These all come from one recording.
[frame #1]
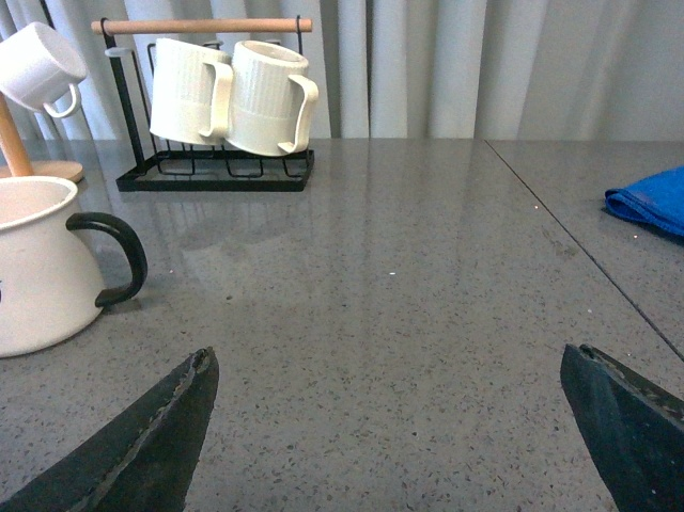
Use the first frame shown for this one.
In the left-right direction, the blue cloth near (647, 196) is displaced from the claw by 11.1 inches to the right.
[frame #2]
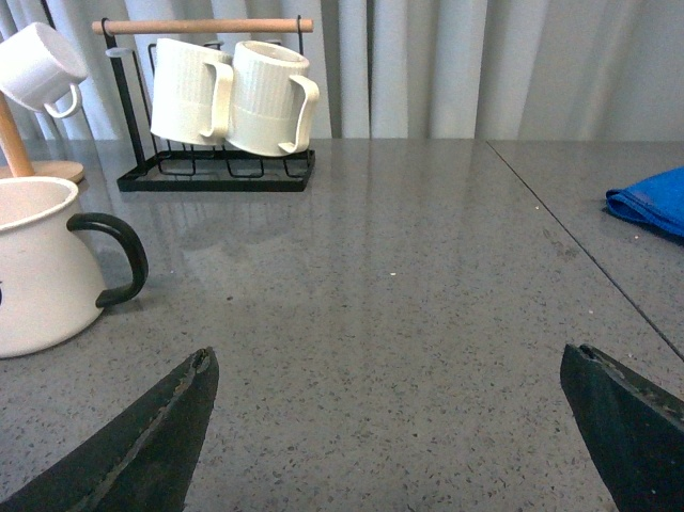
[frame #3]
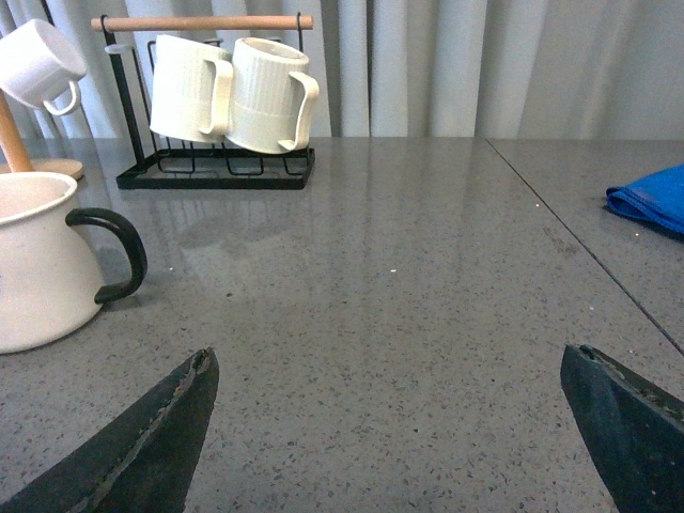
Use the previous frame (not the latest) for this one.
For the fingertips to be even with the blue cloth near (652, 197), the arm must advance 12.0 inches.
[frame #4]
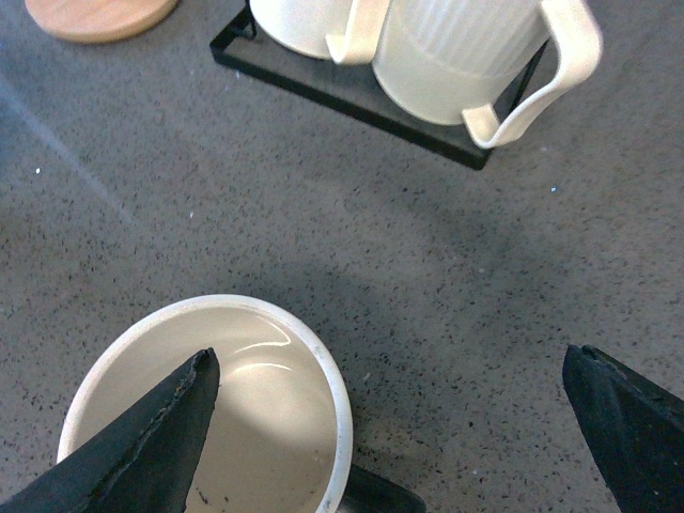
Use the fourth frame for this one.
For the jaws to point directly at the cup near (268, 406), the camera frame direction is down.
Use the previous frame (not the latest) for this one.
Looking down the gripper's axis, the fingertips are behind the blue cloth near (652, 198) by 11.8 inches.
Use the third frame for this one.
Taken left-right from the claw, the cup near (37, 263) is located 7.1 inches to the left.
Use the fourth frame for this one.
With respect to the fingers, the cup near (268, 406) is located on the left.
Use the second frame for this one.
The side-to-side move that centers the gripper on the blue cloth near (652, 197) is 11.3 inches to the right.
